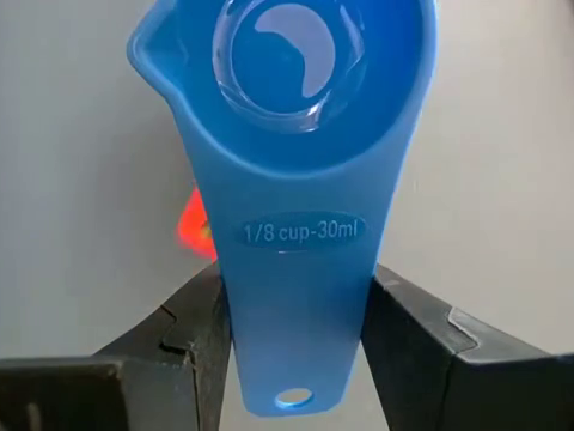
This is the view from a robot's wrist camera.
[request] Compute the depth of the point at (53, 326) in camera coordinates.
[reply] 8.2 in
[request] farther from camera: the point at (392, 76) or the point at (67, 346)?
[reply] the point at (67, 346)
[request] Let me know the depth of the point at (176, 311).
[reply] 2.8 in
